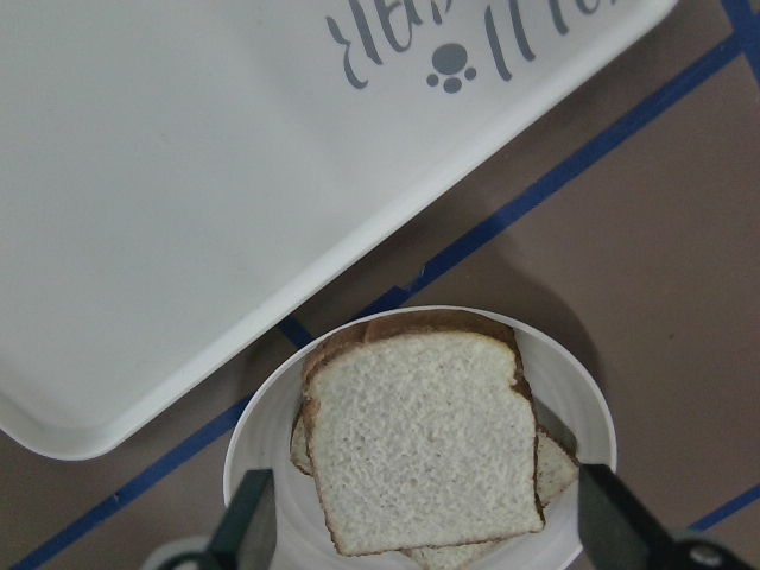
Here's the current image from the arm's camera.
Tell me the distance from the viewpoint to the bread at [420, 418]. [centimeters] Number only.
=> 24.4
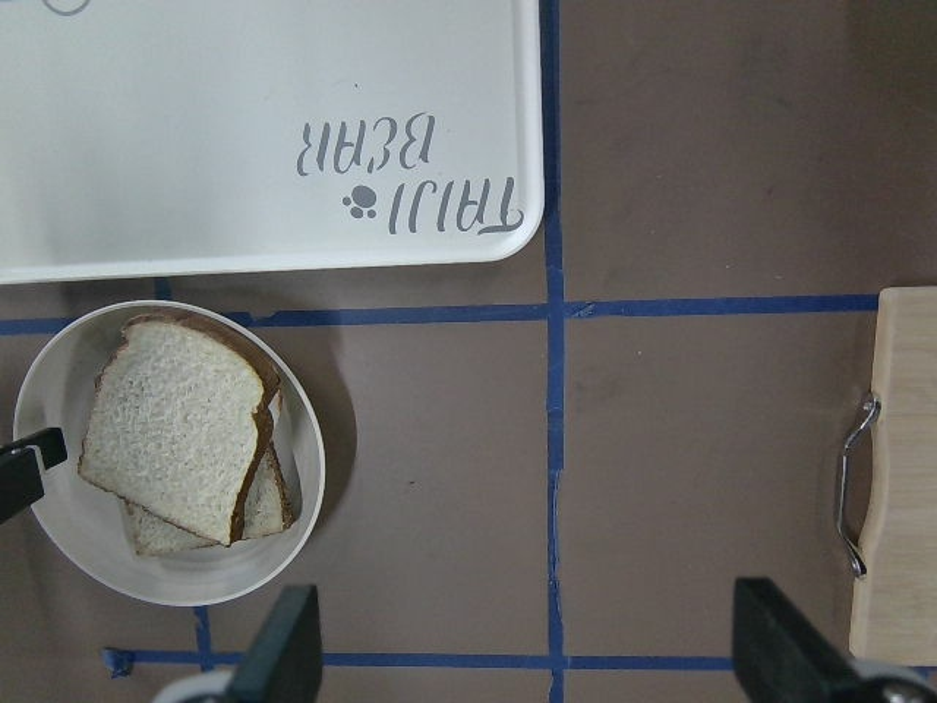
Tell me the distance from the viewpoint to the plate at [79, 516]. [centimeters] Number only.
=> 44.3
